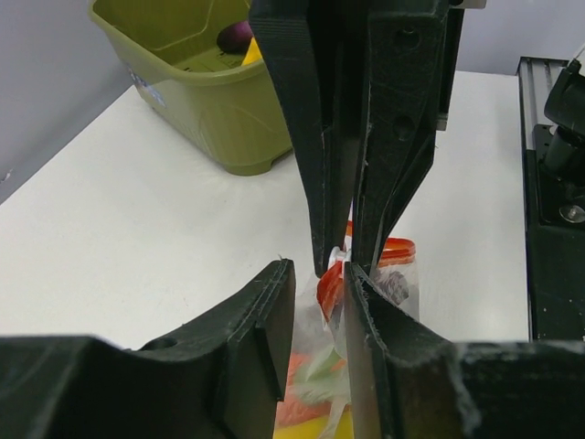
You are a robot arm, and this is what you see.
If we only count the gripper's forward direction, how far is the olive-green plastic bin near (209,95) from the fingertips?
Approximately 31 cm.
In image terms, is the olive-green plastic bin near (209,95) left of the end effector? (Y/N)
Y
